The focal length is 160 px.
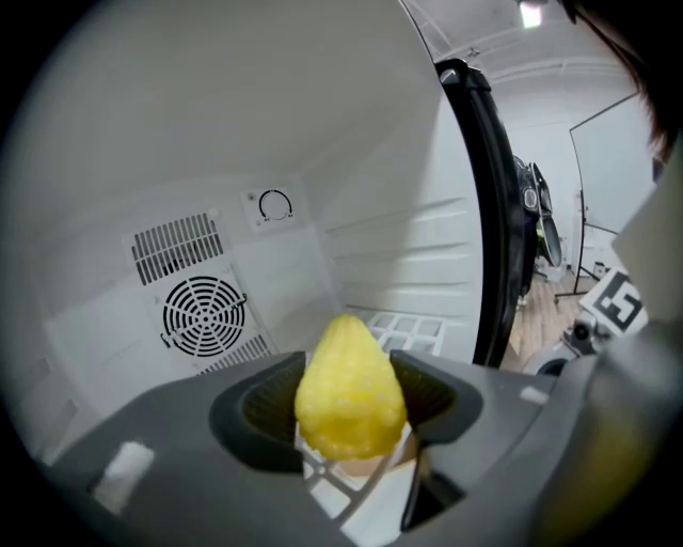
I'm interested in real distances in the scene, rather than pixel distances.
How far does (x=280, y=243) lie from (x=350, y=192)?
4.30 inches

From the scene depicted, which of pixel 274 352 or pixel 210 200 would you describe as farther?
pixel 274 352

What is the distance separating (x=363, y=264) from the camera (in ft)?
0.69

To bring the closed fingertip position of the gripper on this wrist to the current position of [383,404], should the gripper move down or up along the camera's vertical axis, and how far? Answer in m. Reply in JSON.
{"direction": "down", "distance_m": 0.029}

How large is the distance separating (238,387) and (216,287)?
12.6 cm

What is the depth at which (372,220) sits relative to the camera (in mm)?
176

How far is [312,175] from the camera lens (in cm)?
20.1

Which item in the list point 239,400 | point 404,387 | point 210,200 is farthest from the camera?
point 210,200

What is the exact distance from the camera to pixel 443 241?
5.48 inches

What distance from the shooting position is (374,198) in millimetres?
164

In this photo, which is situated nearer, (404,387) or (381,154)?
(404,387)

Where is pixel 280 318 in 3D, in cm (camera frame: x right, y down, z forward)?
(-8.4, 6.2, 19.7)

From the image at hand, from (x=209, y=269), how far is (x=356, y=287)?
0.612ft

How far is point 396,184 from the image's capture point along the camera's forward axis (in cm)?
14.4

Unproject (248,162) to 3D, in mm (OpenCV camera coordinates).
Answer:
(-109, -123, 146)

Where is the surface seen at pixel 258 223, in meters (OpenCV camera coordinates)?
(-0.105, -0.058, 0.179)

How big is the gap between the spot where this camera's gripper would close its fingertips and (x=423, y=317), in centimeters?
11.4

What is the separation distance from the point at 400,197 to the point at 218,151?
7.22 inches

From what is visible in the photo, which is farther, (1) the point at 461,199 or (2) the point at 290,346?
(2) the point at 290,346

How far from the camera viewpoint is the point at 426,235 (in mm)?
147

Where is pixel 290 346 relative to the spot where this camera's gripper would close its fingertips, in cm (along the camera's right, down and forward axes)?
(-8.3, 5.2, 9.7)

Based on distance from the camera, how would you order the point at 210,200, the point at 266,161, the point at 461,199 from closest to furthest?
the point at 461,199 < the point at 210,200 < the point at 266,161

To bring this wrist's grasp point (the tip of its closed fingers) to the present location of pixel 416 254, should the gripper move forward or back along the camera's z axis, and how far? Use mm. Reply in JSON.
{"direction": "forward", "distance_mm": 51}

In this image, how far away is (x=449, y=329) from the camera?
0.545ft

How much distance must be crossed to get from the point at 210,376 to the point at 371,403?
0.09 metres

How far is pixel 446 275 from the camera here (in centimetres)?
14.9
